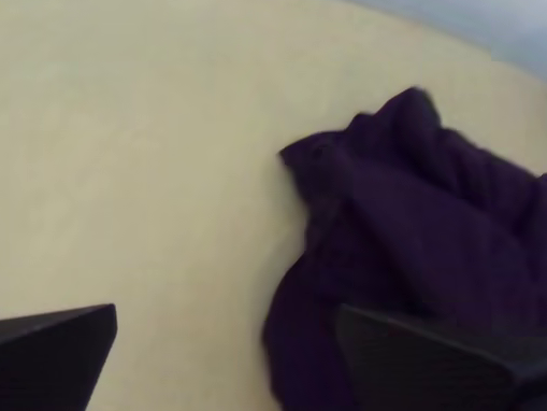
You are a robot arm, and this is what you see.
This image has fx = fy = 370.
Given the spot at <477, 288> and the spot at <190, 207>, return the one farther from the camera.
spot at <190, 207>

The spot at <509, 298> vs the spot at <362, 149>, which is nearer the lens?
spot at <509, 298>

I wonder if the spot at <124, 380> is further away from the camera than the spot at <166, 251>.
no

